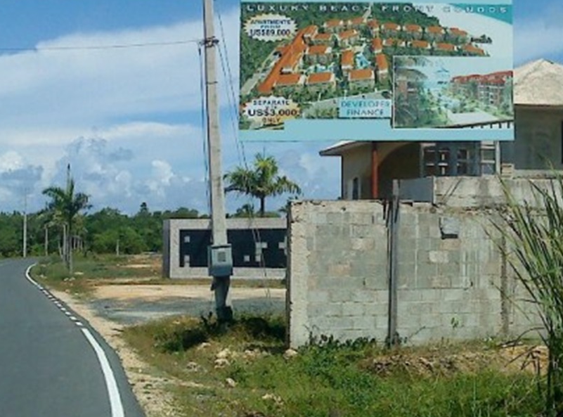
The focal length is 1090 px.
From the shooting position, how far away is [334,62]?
71.8 ft

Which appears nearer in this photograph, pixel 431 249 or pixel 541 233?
pixel 541 233

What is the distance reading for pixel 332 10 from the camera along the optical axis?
71.6 ft

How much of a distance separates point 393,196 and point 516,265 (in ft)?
7.46

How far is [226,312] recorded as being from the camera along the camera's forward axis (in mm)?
21637

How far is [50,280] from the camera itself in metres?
59.2

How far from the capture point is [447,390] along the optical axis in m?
13.7

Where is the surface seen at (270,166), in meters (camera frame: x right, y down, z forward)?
(-0.58, -2.34, 60.05)

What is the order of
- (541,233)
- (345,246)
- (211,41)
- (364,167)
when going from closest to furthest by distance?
(541,233) < (345,246) < (211,41) < (364,167)

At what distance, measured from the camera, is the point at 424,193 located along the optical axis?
714 inches

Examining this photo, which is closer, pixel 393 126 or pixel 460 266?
pixel 460 266

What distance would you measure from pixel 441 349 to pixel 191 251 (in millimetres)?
38205

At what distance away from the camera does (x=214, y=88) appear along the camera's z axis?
21601 millimetres

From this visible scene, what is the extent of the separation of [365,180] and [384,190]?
4.14ft

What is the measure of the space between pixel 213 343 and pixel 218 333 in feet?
1.98

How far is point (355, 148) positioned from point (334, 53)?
9323 mm

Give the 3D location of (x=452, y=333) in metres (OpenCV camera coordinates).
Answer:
(2.77, 2.03, 17.75)

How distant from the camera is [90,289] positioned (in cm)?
4933

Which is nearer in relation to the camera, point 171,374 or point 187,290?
point 171,374

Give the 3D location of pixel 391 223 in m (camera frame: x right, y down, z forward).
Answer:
(1.78, 0.25, 17.54)

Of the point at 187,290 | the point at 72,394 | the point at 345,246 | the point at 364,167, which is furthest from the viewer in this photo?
the point at 187,290

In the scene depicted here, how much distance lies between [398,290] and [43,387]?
5819mm

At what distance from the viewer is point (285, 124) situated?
71.0ft
